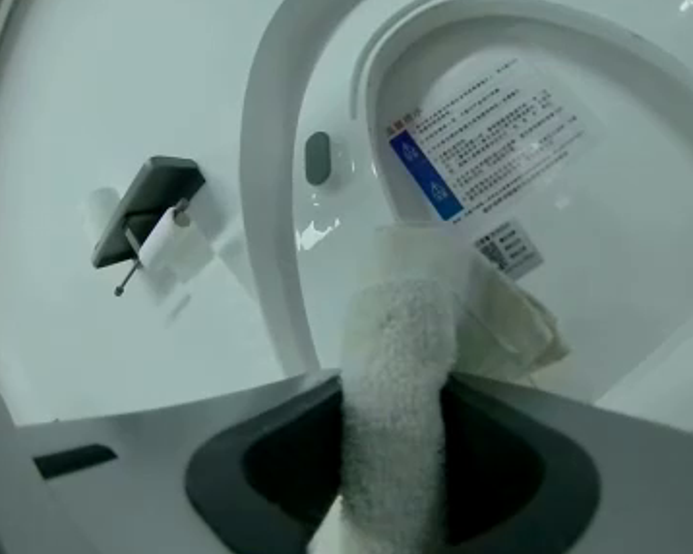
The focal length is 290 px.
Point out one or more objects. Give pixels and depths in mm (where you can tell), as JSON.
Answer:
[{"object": "seat ring", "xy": [661, 0]}, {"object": "cloth", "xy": [395, 378], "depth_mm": 89}, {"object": "paper holder", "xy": [150, 214], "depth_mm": 482}]

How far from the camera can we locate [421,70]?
0.641 ft

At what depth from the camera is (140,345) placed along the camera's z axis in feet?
2.197

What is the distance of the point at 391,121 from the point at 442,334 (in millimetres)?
186

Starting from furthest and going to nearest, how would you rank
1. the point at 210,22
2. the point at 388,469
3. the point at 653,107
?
the point at 210,22
the point at 653,107
the point at 388,469

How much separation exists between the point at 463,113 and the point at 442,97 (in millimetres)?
22

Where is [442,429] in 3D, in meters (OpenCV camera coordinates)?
(0.029, 0.050, 0.088)

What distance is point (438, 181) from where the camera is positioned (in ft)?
0.661

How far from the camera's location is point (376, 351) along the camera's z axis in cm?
9.5

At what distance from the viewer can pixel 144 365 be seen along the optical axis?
0.689 meters

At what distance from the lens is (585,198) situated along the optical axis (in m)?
0.160

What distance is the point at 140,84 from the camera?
18.32 inches

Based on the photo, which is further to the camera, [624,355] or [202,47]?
[202,47]

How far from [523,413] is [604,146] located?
0.679ft

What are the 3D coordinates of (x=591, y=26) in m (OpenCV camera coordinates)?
(0.157, -0.160, 0.106)

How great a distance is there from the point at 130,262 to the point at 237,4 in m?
0.561

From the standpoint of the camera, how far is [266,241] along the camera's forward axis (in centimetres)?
19.5

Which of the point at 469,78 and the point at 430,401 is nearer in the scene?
the point at 430,401
